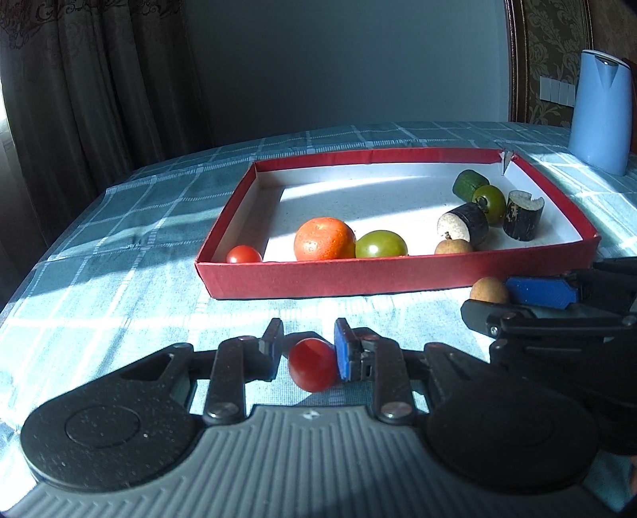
Of the orange fruit at (325, 239) and the checked blue-green tablecloth at (139, 239), the one with the larger depth is the checked blue-green tablecloth.
Measured from the camera, the red cherry tomato at (313, 363) is 13 cm away.
Looking through the camera, the brown longan at (453, 247) is about 18 cm away.
The z-distance from the camera to the red box at (339, 275) is 18 cm.
Checking point (312, 138) against the green chunk at (470, 184), the one with less depth is the green chunk at (470, 184).
